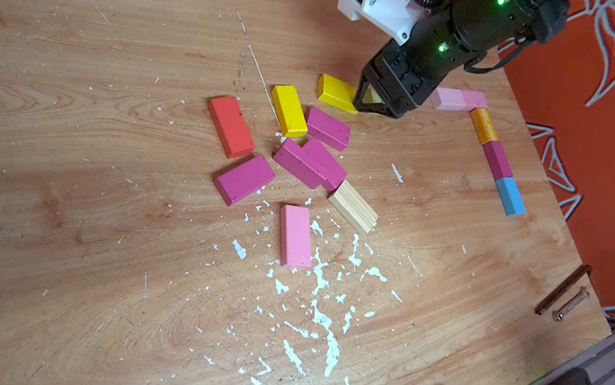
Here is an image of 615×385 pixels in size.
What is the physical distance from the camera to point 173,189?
29.9 centimetres

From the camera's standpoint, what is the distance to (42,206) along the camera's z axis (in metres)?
0.239

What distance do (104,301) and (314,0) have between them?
1.527 feet

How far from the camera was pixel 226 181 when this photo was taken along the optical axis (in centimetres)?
31.7

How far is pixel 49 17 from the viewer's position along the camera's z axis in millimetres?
294

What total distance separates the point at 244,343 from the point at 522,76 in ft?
2.509

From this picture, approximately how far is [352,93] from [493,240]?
294mm

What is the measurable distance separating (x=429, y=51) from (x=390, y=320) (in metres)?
0.273

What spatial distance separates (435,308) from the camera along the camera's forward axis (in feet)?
1.368

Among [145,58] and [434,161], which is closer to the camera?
[145,58]

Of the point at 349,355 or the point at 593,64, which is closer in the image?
the point at 349,355

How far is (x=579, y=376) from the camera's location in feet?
1.661

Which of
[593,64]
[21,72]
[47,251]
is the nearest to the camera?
[47,251]

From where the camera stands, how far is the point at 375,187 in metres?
0.436

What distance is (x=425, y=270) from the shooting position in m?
0.431

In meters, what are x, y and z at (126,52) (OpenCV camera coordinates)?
(-0.188, -0.134, 0.323)

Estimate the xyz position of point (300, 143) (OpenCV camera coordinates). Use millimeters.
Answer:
(-11, -54, 397)

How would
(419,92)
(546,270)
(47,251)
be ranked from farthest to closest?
(546,270)
(419,92)
(47,251)

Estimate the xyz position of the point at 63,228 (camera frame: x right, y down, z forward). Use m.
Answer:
(-0.202, 0.027, 0.241)

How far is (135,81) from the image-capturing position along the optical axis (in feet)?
1.041

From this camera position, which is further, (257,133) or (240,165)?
(257,133)

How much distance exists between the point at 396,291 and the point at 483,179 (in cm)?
27.0

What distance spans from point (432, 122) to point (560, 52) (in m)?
0.359
